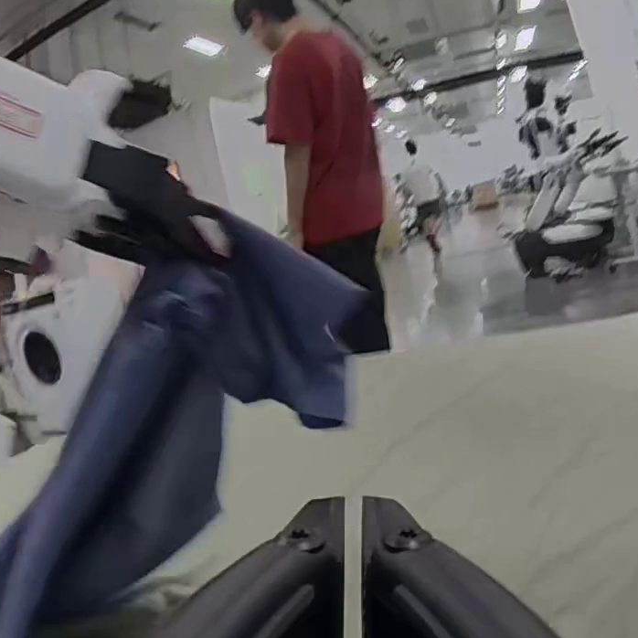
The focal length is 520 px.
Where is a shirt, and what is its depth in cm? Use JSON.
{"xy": [318, 102], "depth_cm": 151.2}
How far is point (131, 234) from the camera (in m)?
0.290
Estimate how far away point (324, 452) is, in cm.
74.5
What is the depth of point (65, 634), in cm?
39.5
